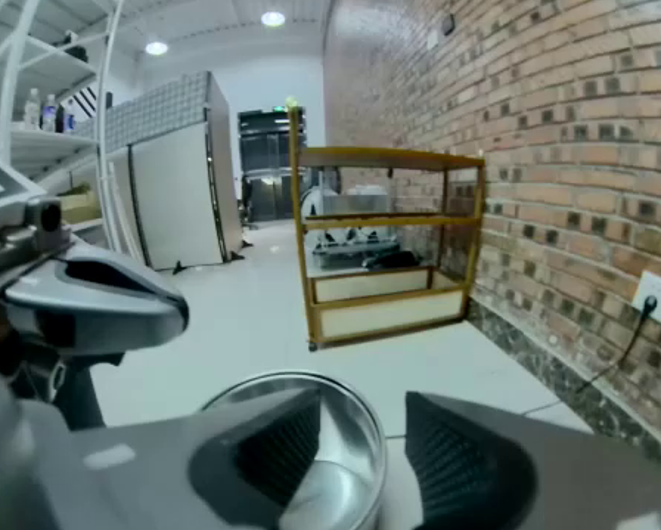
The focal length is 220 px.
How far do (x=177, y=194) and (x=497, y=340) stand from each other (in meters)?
2.533

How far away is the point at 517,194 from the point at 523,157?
12.5cm

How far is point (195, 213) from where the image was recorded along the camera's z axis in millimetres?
1915

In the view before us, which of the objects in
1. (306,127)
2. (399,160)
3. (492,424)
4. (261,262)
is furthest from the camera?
(306,127)

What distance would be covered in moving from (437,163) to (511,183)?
273 millimetres

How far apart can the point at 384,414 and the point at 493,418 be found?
0.554m

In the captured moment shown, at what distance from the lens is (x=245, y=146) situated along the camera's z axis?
5.477 m

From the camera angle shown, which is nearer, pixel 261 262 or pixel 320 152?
pixel 320 152

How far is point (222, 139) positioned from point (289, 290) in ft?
5.769

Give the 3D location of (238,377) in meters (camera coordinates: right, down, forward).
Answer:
(-0.321, 0.372, 0.683)

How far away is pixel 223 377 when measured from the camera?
68.2 cm

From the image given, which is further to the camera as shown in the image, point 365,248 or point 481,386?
point 365,248

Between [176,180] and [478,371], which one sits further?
[176,180]

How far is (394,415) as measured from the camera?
0.492 m

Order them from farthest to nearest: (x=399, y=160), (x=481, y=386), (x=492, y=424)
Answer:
(x=399, y=160) > (x=481, y=386) > (x=492, y=424)

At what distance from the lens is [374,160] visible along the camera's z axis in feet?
2.422

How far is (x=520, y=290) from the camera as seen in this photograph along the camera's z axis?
23.52 inches

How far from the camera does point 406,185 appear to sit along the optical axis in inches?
55.70

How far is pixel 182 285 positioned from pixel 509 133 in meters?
2.138

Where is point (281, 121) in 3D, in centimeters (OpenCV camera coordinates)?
(-132.9, -368.9, 532.9)

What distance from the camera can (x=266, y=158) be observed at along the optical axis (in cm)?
559.2

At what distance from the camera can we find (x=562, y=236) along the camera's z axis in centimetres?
43.3

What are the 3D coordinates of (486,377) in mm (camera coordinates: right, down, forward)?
(491, 353, 552)
